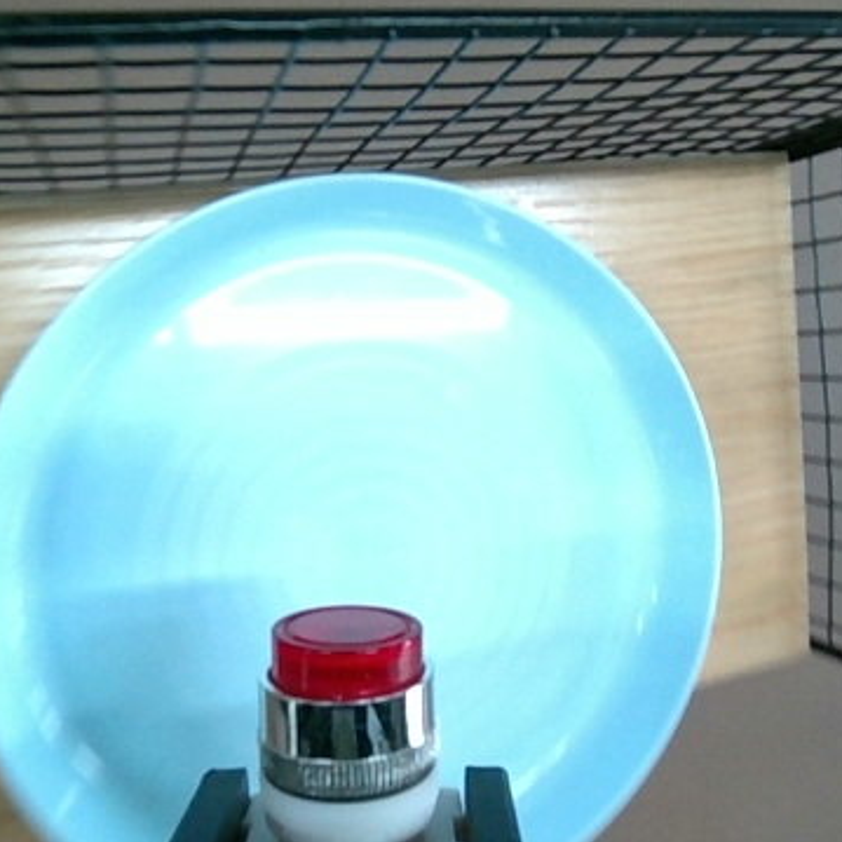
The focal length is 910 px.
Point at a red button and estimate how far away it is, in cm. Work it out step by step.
Pixel: (329, 653)
Opposite edges: (273, 653), (421, 653)
Size in pixels = 421 - 273 = 148 px
Physical size ≈ 2.2 cm
Depth = focal length × physical size / size in pixels = 910 × 2.2 / 148 = 13.5 cm
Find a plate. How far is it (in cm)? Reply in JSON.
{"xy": [350, 385], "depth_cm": 23.6}
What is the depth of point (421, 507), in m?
0.245
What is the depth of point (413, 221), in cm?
22.7
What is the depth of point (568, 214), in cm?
26.9
